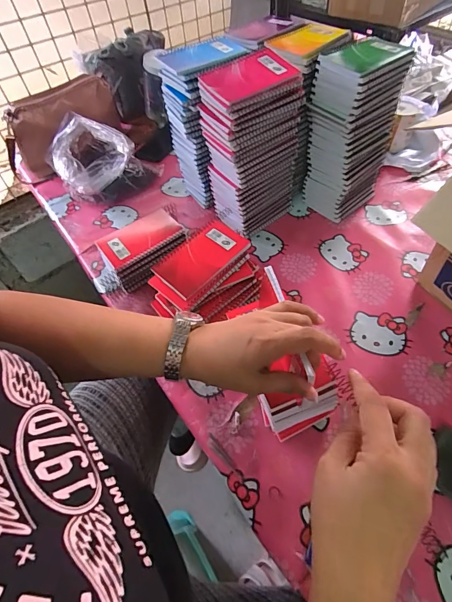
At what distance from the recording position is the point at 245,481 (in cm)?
45.9

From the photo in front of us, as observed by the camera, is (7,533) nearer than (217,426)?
Yes

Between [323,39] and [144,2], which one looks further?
[144,2]

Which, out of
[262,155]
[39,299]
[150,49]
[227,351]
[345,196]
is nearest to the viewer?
[227,351]

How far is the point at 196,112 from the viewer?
1.799 ft

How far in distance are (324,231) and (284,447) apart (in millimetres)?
393

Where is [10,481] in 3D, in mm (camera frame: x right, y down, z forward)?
(-120, 99, 226)

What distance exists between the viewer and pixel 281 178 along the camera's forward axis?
635 mm

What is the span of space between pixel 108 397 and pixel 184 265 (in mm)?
221

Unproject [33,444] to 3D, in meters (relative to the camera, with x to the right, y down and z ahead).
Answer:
(-0.120, 0.087, 0.247)

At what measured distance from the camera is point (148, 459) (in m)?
0.554

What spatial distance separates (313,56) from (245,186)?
229 millimetres

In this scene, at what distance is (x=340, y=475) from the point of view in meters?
0.258

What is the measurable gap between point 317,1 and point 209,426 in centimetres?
116.1

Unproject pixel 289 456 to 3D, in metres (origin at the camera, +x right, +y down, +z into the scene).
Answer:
(0.081, 0.188, 0.473)

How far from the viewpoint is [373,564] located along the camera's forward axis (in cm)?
23.1

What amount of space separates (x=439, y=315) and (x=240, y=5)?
1.191m

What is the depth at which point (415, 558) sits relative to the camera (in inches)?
16.08

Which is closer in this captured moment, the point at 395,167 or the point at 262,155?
the point at 262,155

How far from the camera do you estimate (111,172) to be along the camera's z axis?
2.240 ft

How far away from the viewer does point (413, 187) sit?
716mm

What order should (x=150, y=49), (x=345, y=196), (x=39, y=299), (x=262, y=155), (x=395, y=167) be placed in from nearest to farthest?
(x=39, y=299) → (x=262, y=155) → (x=345, y=196) → (x=395, y=167) → (x=150, y=49)

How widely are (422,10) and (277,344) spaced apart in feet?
3.545
